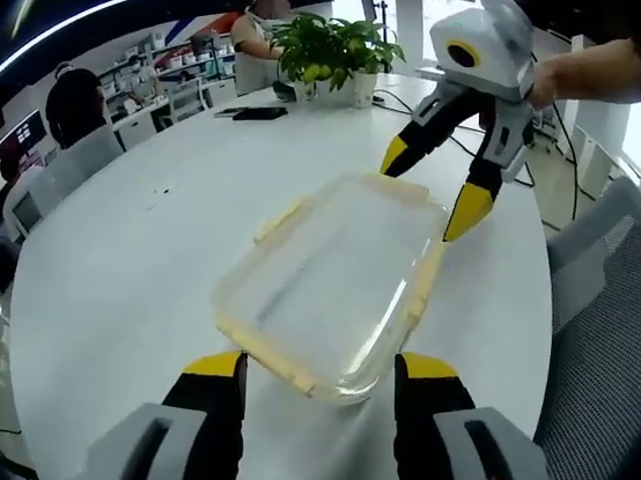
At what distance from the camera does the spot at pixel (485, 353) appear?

15.3 cm

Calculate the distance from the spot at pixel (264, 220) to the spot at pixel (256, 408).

20.9 cm

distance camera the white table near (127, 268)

24.2 cm

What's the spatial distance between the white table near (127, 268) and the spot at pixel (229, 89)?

333.2 cm

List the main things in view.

White table, clear container, grippers, green plants, people, chairs, shelves, cables.

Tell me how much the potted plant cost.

Can't tell from the photo.

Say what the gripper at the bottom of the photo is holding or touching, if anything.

Seemingly the near edge of a clear plastic container.

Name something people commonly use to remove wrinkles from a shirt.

An iron.

